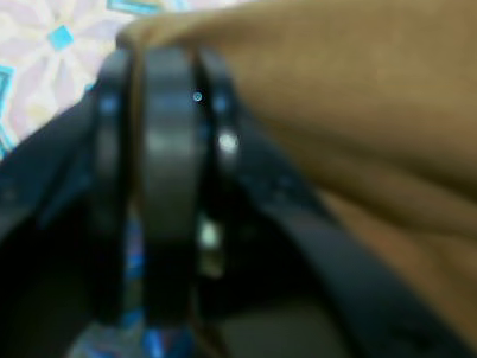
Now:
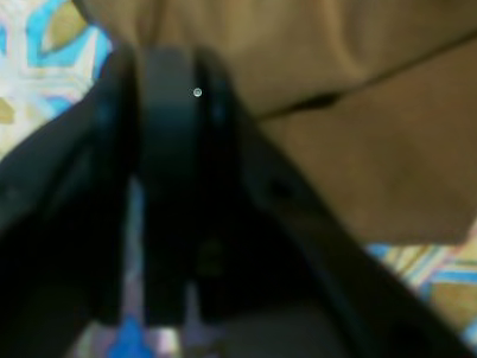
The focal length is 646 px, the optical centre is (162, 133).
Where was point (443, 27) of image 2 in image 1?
out of view
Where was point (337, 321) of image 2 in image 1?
on the gripper
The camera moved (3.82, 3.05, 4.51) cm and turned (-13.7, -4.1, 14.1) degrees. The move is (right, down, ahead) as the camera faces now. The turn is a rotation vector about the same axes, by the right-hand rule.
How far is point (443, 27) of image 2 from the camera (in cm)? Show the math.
Match in image 1: out of view, so can't triangulate
Estimated depth ≈ 15.1 cm
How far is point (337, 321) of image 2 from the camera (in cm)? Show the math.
Match in image 1: it moves with the camera, so can't triangulate
Estimated depth ≈ 6.5 cm
